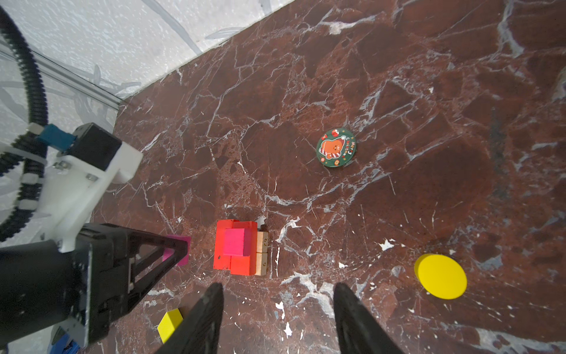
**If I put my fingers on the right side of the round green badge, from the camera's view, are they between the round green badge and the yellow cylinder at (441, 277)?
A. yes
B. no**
A

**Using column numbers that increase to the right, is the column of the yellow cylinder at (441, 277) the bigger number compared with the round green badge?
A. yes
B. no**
A

